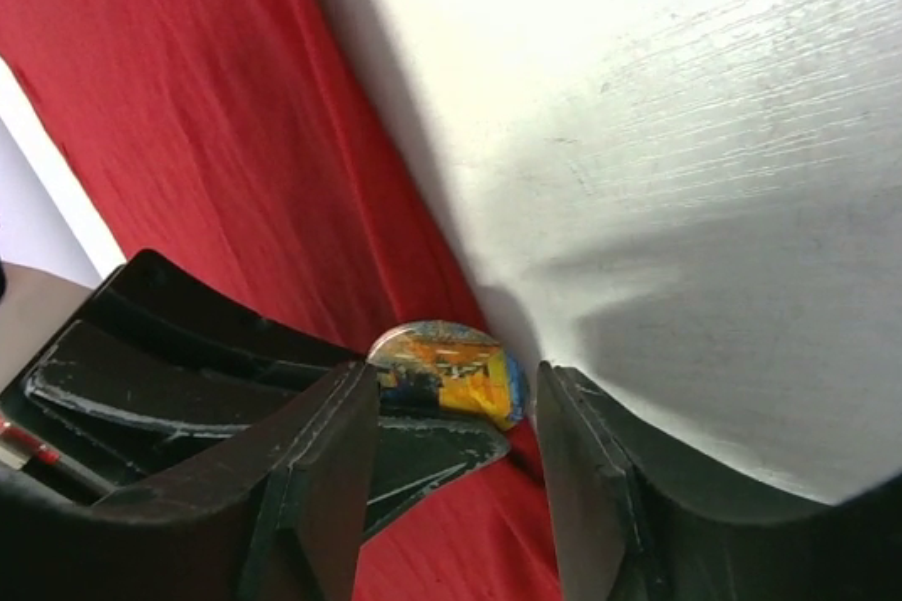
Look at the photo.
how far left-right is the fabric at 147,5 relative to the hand Left 11.3 cm
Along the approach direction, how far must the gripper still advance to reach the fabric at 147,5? 14.9 cm
